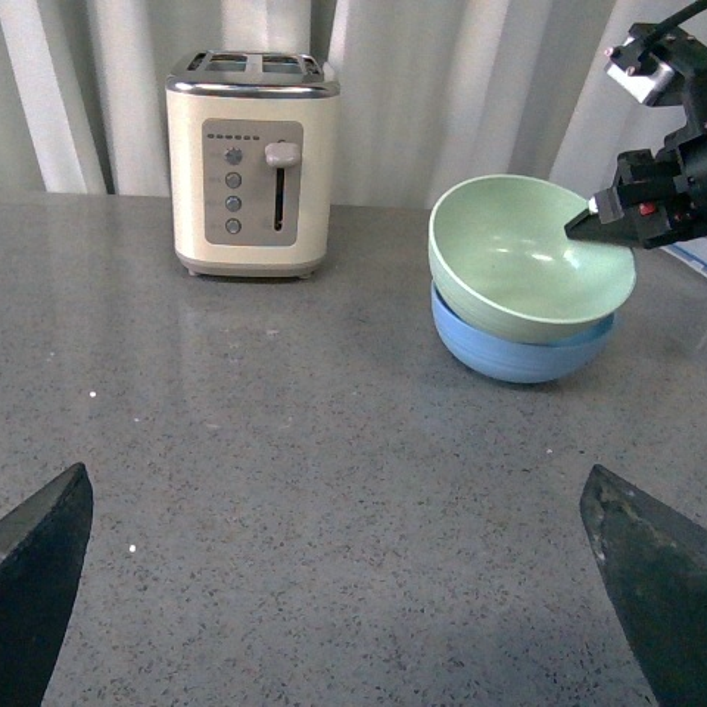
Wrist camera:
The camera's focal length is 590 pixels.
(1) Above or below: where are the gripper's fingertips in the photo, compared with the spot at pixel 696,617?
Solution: above
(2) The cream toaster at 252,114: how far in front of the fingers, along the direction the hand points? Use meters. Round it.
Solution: approximately 0.44 m
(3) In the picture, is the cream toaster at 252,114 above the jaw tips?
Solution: yes
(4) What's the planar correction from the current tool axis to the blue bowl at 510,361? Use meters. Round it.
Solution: right: 0.16 m, down: 0.14 m
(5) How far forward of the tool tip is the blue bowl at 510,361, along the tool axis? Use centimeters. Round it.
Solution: approximately 28 cm
